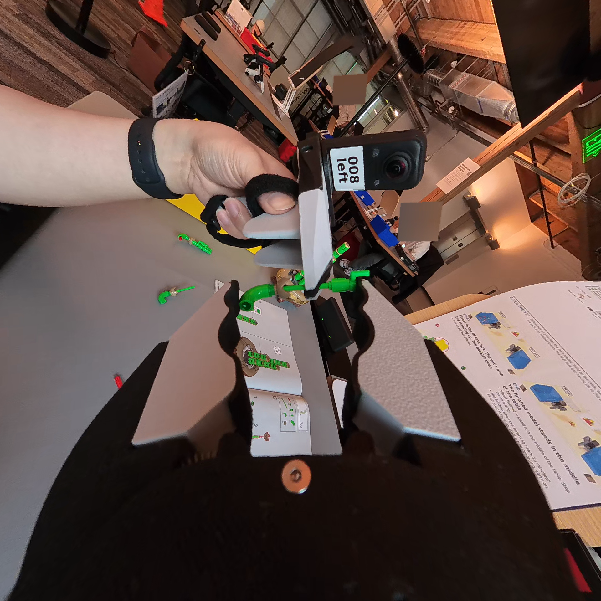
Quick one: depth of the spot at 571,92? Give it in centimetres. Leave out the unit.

259.4

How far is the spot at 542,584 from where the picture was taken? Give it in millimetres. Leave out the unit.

40

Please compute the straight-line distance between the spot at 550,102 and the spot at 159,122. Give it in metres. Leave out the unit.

4.056

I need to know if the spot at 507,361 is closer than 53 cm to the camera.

yes

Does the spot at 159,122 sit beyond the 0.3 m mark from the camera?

no

